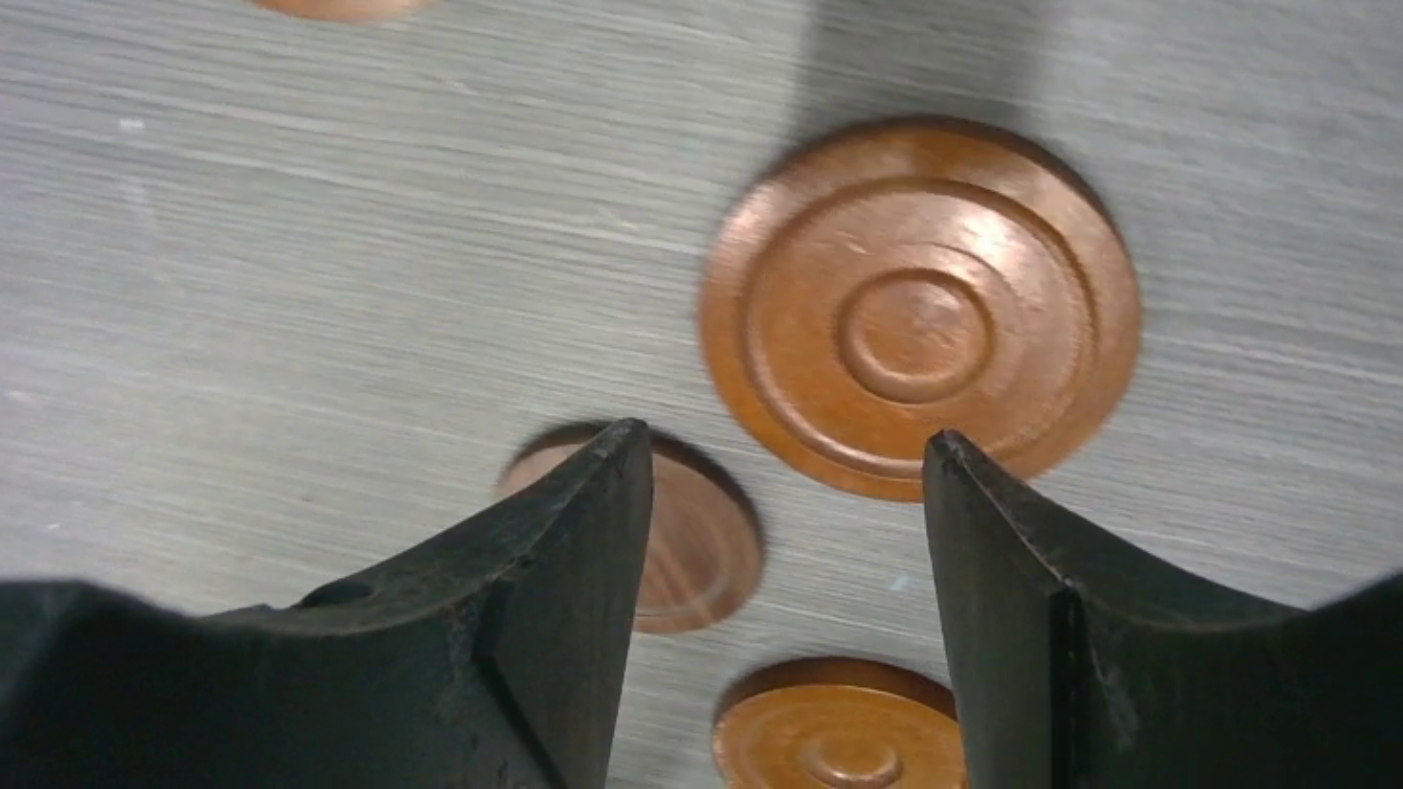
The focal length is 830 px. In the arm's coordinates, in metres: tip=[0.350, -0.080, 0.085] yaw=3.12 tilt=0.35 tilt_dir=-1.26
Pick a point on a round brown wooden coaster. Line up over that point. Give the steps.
Round brown wooden coaster: pixel (921, 292)
Spot straight below the gripper: (819, 278)
Offset right in the image ~ 0.025 m
Offset up in the image ~ -0.002 m
Image right, in the arm's axes = (cos(yaw), sin(yaw)) = (cos(3.12), sin(3.12)) = (-1.000, 0.022)
Image up, in the arm's axes = (-sin(yaw), cos(yaw)) = (-0.022, -1.000)
Move = offset right * image right + offset up * image up = 0.025 * (-1.000, 0.022) + (-0.002) * (-0.022, -1.000) = (-0.025, 0.003) m
Goal = tip + move = (0.350, -0.080) + (-0.025, 0.003) = (0.325, -0.077) m
Distance to move = sqrt((-0.025)**2 + 0.003**2) = 0.025 m
Lined up before moving (within 0.02 m)? 0.025 >= 0.02, so no
